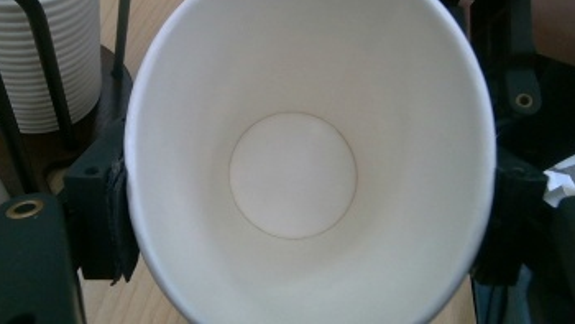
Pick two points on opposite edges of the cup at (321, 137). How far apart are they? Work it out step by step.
True size ≈ 7.0 cm
Edge pixels: (125, 137), (493, 137)
Size in pixels = 493 - 125 = 368 px
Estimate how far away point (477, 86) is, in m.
0.066
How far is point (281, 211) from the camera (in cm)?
11.2
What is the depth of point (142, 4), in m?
0.323
